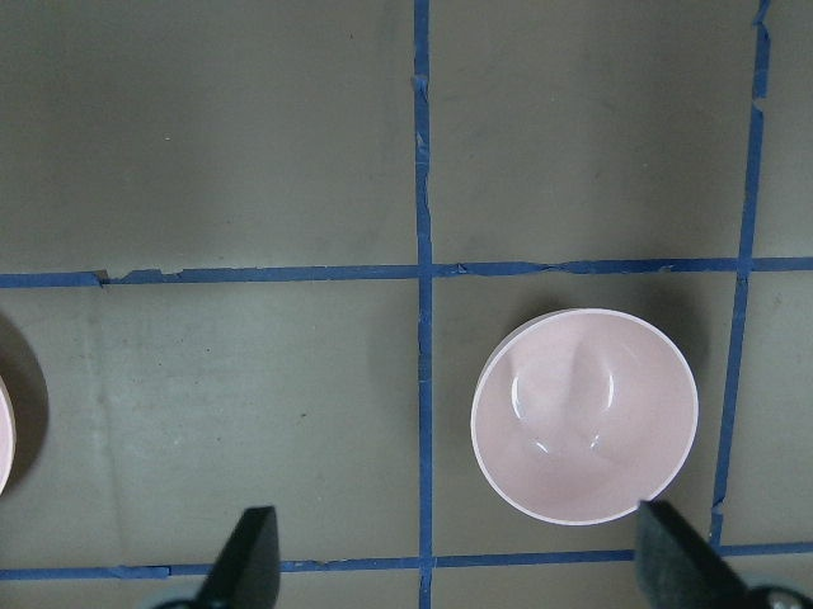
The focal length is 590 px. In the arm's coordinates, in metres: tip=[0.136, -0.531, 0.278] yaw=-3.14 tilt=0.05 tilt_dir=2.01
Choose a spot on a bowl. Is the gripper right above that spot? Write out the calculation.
Bowl: at (583, 415)
Where the gripper would land: (418, 331)
Offset right in the picture ~ 0.125 m
Offset up in the picture ~ -0.067 m
Picture right, in the arm's axes = (cos(yaw), sin(yaw)) = (cos(-3.14), sin(-3.14)) = (-1.000, -0.002)
Picture up, in the arm's axes = (-sin(yaw), cos(yaw)) = (0.002, -1.000)
Move = offset right * picture right + offset up * picture up = 0.125 * (-1.000, -0.002) + (-0.067) * (0.002, -1.000) = (-0.125, 0.067) m
New position = tip + move = (0.136, -0.531) + (-0.125, 0.067) = (0.011, -0.464) m
Distance to move = sqrt((-0.125)**2 + 0.067**2) = 0.142 m
Lined up (within 0.02 m)? 0.142 >= 0.02, so no
